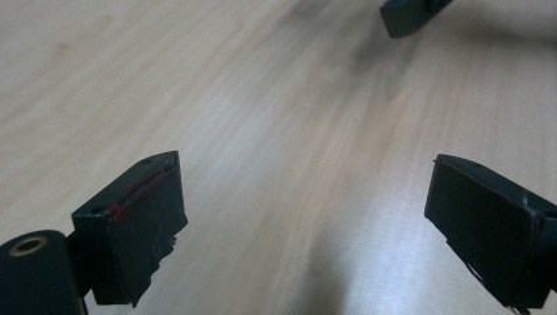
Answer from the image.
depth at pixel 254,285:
0.129 m
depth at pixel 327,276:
0.133 m
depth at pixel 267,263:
0.134 m
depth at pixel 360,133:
0.179 m
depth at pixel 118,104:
0.180 m
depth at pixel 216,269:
0.131 m
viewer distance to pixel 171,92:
0.188 m
